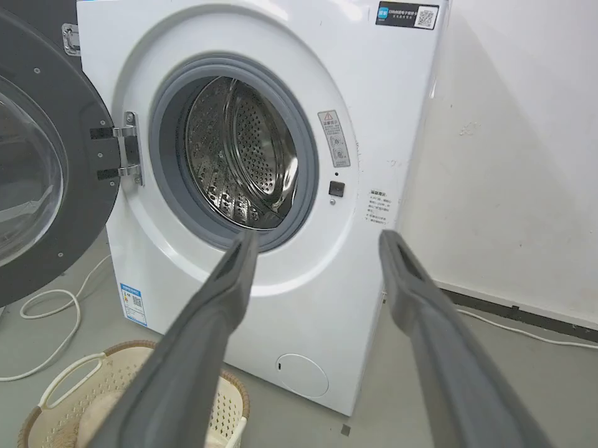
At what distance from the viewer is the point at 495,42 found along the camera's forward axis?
0.709m

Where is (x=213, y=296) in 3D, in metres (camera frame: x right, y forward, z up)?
(-0.023, 0.084, -0.020)

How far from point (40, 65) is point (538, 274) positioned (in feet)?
3.995

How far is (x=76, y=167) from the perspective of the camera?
520 mm

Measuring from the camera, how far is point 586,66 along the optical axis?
25.76 inches

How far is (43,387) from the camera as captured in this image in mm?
639

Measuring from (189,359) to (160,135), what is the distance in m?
0.585

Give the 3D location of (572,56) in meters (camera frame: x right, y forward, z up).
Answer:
(0.638, 0.658, 0.392)

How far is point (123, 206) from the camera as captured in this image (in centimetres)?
64.8

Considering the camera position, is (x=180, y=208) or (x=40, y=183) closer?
(x=40, y=183)

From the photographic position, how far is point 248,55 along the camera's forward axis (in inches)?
17.29

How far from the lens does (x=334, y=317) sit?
523 millimetres

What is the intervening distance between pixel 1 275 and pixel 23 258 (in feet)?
0.126

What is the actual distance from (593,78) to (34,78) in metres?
1.103

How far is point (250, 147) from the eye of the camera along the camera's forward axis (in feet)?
3.003

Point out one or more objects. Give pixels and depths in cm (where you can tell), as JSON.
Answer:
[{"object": "wall", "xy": [567, 156], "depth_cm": 73.1}, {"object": "white cable", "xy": [79, 315]}]

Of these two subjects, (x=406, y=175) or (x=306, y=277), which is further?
(x=306, y=277)

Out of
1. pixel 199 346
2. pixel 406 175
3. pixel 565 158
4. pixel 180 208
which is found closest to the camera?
pixel 199 346
